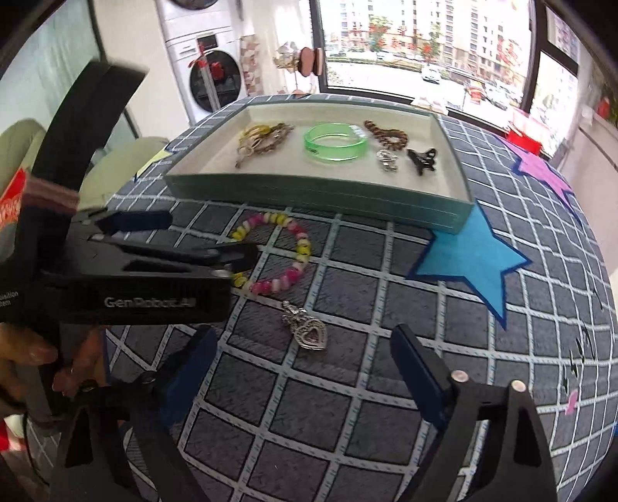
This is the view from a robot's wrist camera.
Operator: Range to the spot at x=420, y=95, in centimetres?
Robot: about 131.1cm
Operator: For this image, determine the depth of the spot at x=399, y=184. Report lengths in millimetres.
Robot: about 202mm
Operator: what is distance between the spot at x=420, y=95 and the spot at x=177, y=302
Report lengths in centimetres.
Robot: about 203.6cm
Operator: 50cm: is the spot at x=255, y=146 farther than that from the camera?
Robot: no
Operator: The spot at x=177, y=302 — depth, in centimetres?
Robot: about 7.7cm
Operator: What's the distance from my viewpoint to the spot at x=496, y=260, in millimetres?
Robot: about 148mm
